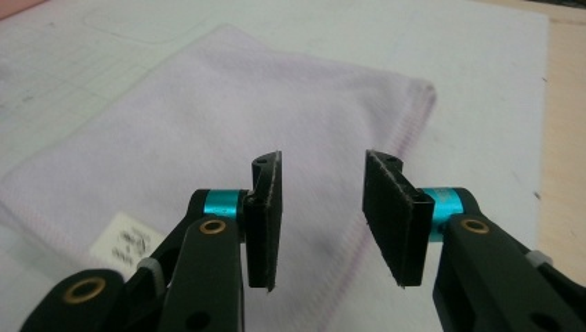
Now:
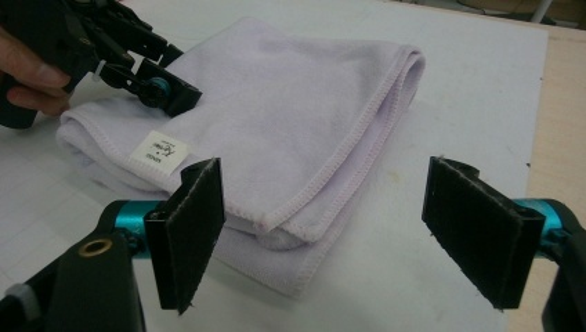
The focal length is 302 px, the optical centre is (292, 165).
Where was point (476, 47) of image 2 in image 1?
[472, 41]
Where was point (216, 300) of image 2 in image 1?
out of view
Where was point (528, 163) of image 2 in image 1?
[537, 194]
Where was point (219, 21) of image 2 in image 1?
[185, 17]
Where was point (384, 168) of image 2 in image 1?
hidden
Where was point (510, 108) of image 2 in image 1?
[514, 121]
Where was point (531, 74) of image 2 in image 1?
[533, 73]
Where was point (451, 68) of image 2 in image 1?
[447, 70]
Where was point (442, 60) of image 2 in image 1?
[437, 59]
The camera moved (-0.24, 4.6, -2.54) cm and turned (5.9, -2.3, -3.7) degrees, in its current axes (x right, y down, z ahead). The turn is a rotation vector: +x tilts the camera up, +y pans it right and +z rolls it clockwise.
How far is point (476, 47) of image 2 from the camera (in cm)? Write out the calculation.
Match in image 1: (472, 41)
Lens distortion: small
Without the rotation = (472, 41) rotated by (-5.9, 2.3, 3.7) degrees = (489, 85)
Disparity in y = 85 - 47 = 38 px
Pixels from centre = 85 - 165 = -80 px
Depth = (focal length · move down - pixels from centre · move ahead) / disparity = (302 · 4.6 - (-80) · (-2.54)) / 38 = (1389.2 - 203.2) / 38 = 1186 / 38 = 31.2 cm
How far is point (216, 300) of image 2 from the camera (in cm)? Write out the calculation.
Match in image 1: out of view, so can't triangulate
Depth by eye ≈ 14.2 cm
